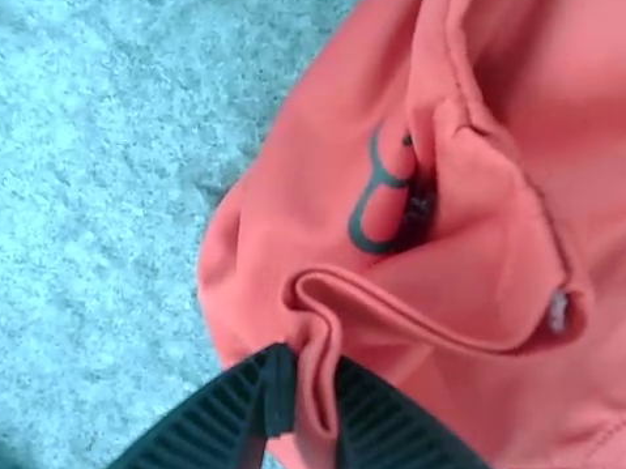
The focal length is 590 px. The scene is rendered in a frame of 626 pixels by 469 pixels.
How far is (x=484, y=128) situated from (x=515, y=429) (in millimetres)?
95

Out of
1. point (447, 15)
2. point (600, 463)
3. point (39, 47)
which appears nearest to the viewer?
point (447, 15)

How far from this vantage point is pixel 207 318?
0.18 m

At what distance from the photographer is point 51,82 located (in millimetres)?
168

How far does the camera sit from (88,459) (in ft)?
0.71

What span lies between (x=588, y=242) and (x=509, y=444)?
67 millimetres

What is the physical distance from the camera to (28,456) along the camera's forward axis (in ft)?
0.70

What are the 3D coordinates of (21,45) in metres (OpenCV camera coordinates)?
(-0.078, -0.051, 0.165)

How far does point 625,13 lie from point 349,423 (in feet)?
0.38

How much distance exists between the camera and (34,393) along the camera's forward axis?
0.673ft

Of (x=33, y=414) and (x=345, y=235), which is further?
(x=33, y=414)

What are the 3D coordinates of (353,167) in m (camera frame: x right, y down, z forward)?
(0.011, -0.017, 0.154)

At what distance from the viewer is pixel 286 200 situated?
15.6 cm

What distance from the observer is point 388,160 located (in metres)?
0.15

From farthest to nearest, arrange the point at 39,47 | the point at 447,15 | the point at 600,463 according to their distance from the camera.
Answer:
the point at 600,463 > the point at 39,47 > the point at 447,15

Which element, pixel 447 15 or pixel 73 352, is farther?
pixel 73 352

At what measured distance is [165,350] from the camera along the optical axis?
0.20 metres

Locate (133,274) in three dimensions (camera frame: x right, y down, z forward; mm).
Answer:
(-56, 13, 188)

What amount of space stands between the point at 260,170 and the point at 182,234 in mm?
40

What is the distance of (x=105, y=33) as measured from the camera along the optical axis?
163 mm

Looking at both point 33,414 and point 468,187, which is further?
point 33,414

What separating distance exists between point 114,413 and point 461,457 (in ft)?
0.50

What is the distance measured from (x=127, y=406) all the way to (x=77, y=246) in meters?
0.06
